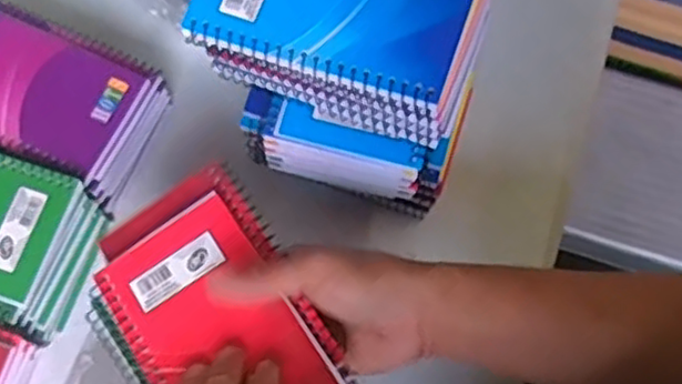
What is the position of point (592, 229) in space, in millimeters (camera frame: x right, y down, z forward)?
(313, 47, 921)

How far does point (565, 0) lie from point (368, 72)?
273 millimetres

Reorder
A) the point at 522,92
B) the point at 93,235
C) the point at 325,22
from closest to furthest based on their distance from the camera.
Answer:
the point at 325,22
the point at 93,235
the point at 522,92

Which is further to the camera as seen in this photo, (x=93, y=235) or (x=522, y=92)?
(x=522, y=92)

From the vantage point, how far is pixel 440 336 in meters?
0.365

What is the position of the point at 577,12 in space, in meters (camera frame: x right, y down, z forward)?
(0.177, -0.134, 0.560)

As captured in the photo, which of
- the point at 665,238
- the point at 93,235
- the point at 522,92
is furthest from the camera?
the point at 665,238

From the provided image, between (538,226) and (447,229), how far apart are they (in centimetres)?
6.4

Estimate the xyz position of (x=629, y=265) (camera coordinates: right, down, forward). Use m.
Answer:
(0.366, 0.094, 0.942)

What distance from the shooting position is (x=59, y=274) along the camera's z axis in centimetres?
45.3

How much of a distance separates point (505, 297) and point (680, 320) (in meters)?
0.077

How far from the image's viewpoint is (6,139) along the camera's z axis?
1.512 ft

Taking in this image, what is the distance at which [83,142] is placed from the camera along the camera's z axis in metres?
0.462

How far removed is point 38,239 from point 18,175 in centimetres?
4.1

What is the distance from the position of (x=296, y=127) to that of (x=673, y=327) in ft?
0.690

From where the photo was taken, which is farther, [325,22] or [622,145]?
[622,145]

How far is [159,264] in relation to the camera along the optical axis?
388mm

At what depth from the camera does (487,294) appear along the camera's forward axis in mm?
362

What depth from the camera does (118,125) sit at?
0.472 meters

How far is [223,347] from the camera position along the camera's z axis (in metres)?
0.367

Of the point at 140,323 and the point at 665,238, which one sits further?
the point at 665,238

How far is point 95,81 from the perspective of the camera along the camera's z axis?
47.5 centimetres

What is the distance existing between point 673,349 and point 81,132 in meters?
0.356
